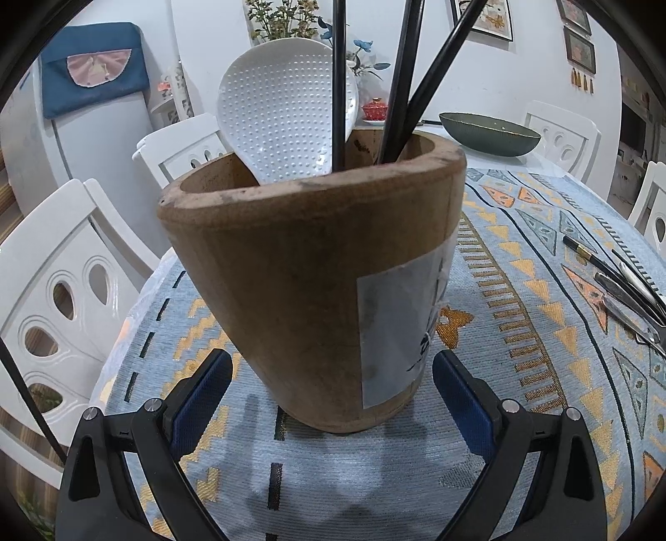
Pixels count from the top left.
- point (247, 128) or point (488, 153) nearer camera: point (247, 128)
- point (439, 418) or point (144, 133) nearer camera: point (439, 418)
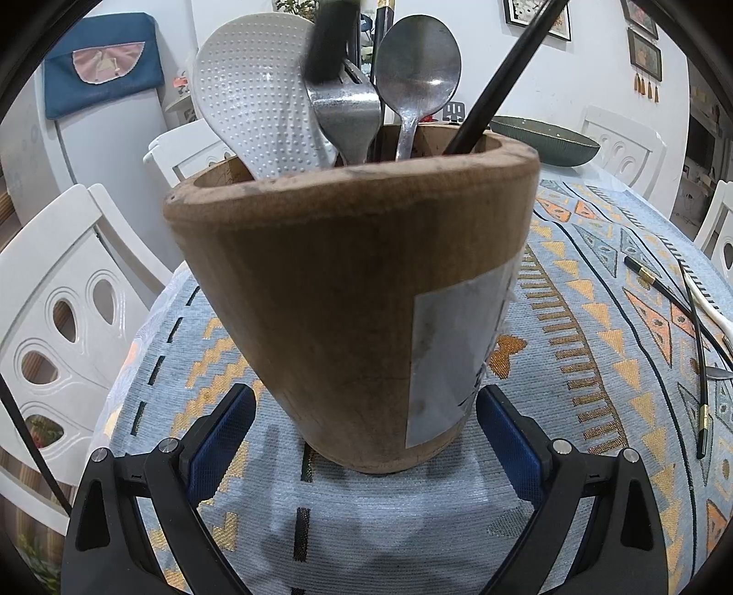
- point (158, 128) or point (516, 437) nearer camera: point (516, 437)
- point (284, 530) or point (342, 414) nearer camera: point (342, 414)
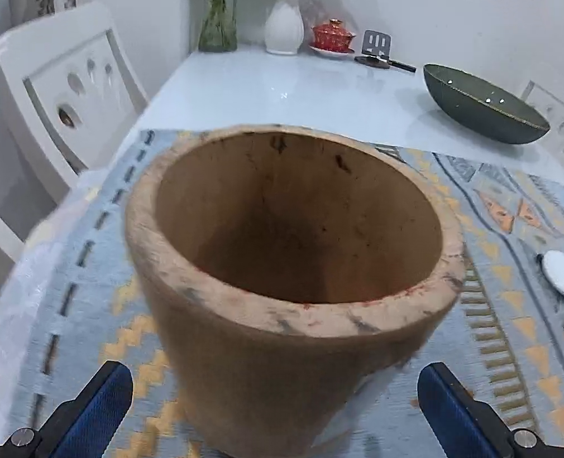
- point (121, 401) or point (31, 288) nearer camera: point (121, 401)
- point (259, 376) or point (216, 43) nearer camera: point (259, 376)
